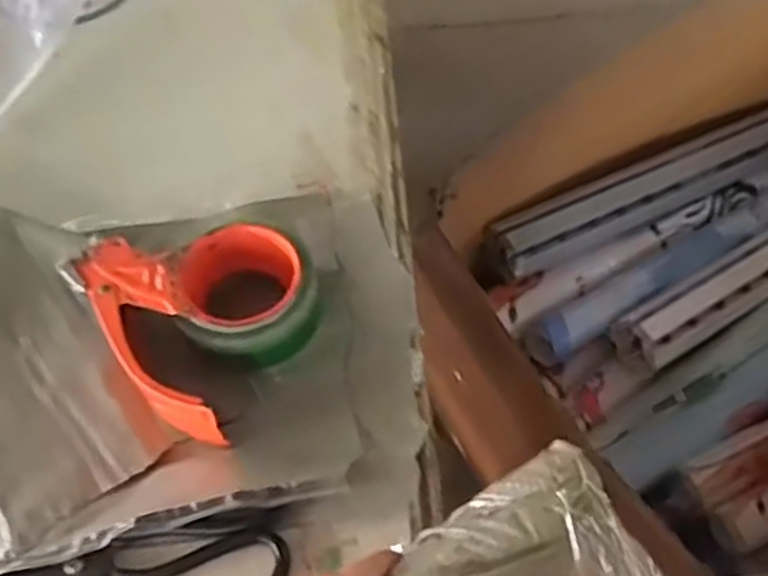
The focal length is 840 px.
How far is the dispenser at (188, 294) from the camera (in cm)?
55.6
